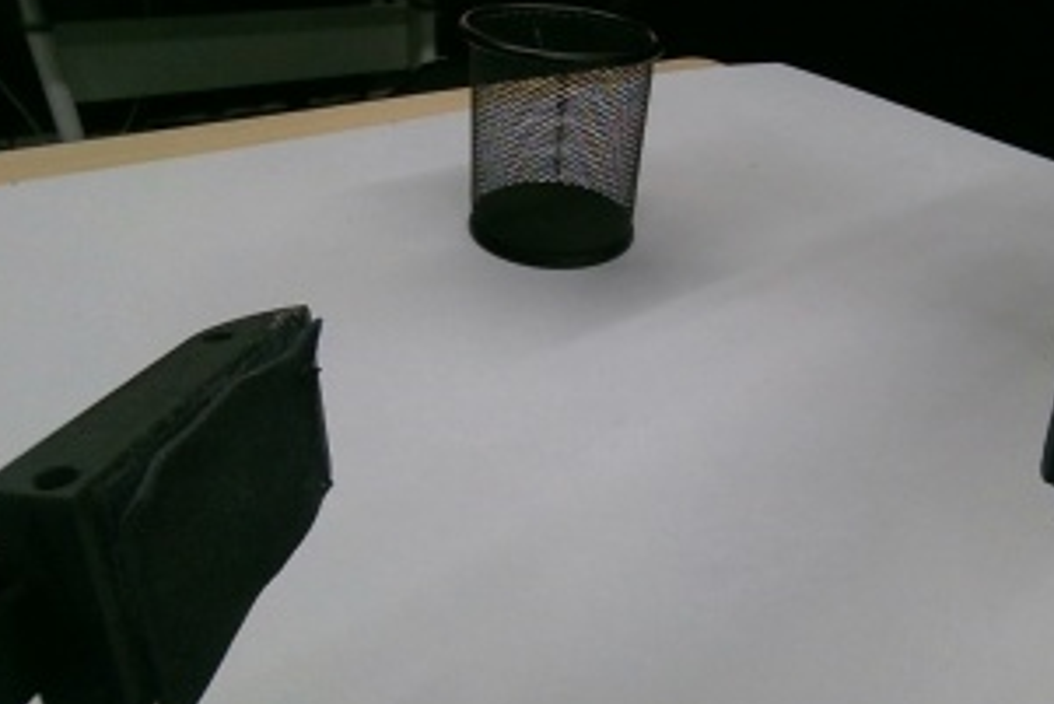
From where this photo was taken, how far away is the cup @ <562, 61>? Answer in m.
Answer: 0.300 meters
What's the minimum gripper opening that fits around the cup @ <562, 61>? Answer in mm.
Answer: 75 millimeters
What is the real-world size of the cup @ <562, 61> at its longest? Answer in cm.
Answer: 12.8 centimeters
